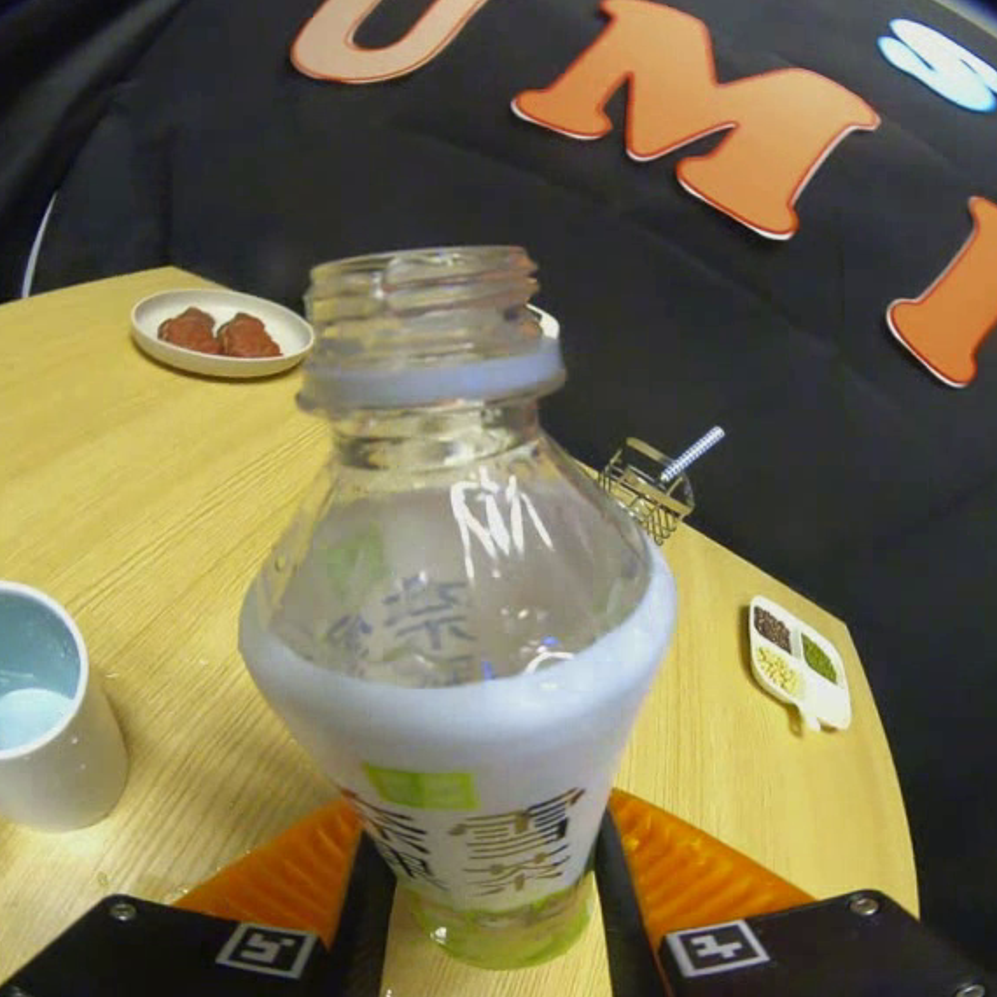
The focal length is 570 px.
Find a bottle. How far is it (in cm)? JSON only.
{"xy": [459, 604], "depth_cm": 6.7}
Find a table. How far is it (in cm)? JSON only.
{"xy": [95, 446], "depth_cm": 34.0}
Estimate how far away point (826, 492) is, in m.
0.615
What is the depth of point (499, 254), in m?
0.063
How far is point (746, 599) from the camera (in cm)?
60.3
